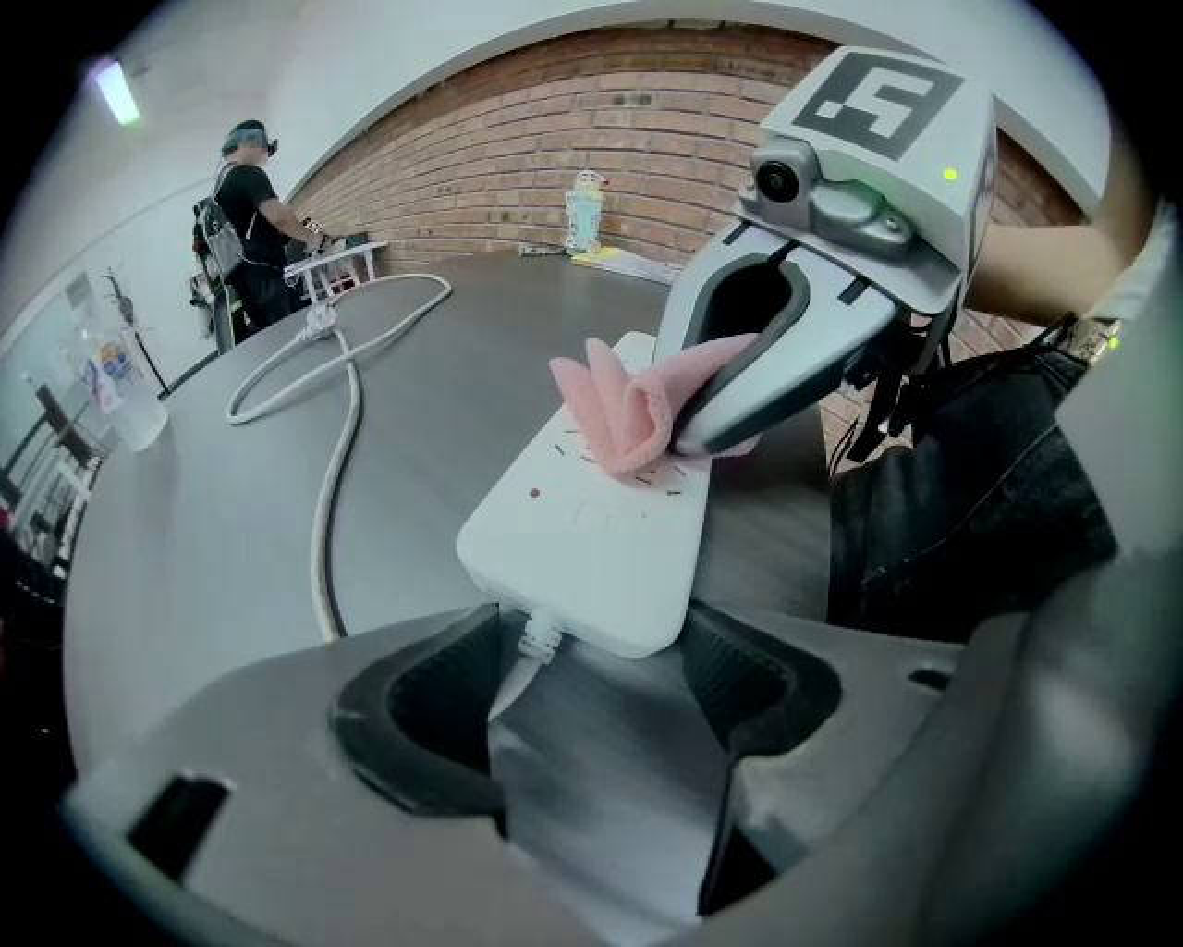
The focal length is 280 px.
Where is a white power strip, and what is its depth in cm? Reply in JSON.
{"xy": [581, 548], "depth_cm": 9.6}
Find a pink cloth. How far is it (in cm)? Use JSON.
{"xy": [655, 396], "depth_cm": 8.7}
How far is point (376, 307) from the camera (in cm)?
31.7
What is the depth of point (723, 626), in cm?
6.6
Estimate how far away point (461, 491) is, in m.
0.139
